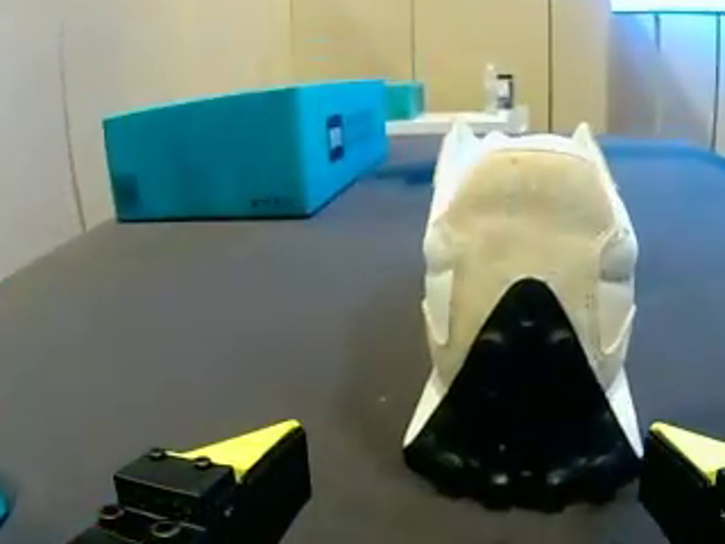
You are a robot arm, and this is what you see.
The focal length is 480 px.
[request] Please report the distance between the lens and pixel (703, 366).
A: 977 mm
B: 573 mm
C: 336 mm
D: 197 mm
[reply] D: 197 mm
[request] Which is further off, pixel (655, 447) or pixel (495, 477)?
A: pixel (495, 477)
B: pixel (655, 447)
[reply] A: pixel (495, 477)
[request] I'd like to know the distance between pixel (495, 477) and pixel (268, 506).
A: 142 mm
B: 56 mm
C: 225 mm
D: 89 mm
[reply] D: 89 mm
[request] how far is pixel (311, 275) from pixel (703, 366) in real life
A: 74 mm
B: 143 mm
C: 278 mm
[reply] C: 278 mm
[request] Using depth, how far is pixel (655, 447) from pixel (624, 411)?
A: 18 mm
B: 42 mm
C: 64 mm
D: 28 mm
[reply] C: 64 mm
